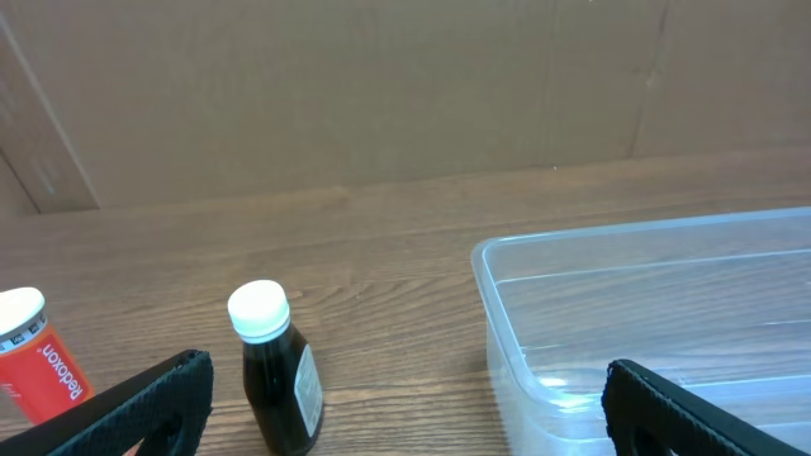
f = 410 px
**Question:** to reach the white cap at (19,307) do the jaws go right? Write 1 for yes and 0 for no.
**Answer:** 0

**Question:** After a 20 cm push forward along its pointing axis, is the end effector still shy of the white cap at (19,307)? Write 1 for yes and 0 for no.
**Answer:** 0

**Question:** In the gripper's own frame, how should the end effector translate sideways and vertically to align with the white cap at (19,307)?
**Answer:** 17.7 cm to the left, then 4.3 cm down

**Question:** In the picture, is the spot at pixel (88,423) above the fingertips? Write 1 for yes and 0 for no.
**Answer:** 0

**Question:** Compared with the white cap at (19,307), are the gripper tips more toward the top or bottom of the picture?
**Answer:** bottom

